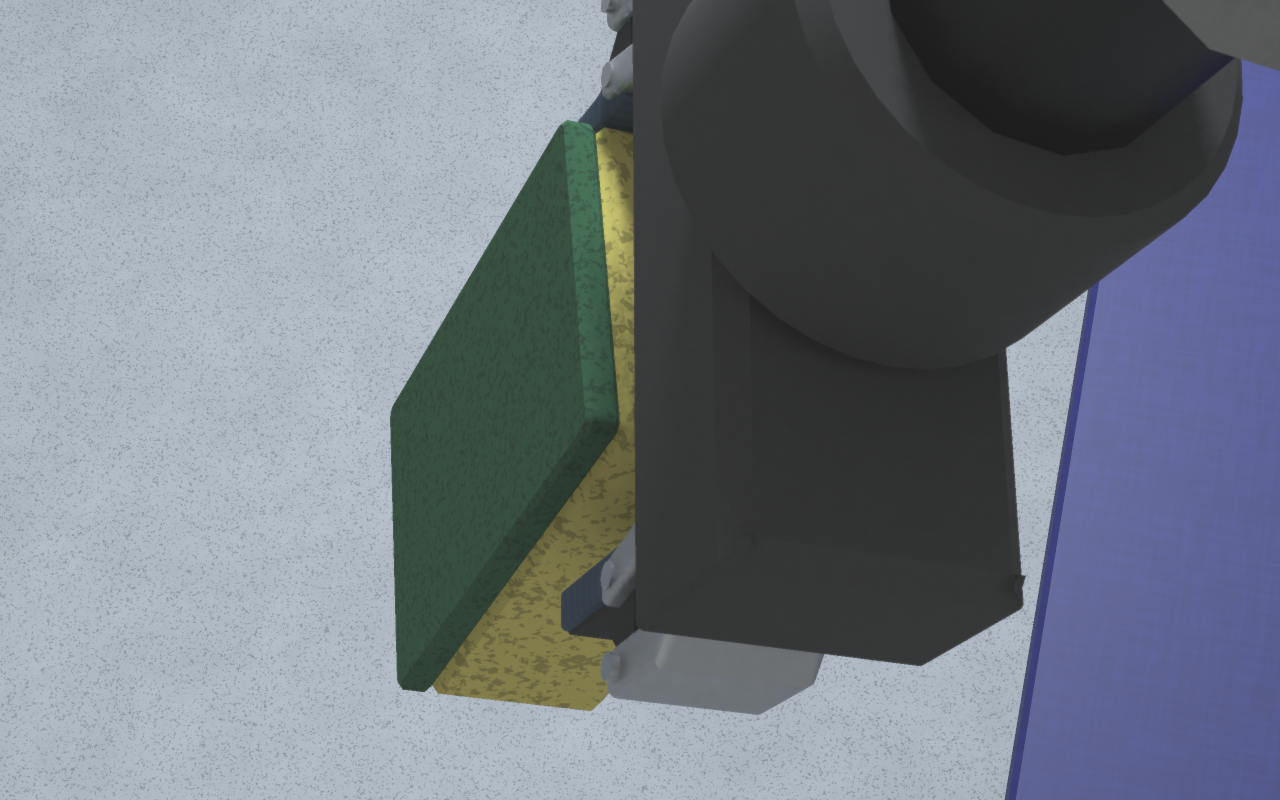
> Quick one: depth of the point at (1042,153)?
Approximately 32 centimetres.
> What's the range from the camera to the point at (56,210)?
The depth is 178 centimetres.
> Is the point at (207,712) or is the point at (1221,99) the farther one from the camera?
Looks like the point at (207,712).
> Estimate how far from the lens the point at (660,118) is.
39 centimetres, roughly.
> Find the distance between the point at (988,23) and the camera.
I'd say 31 centimetres.
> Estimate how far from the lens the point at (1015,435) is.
The point at (1015,435) sits about 167 centimetres away.
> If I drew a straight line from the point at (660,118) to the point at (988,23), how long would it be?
Best guess: 9 centimetres.
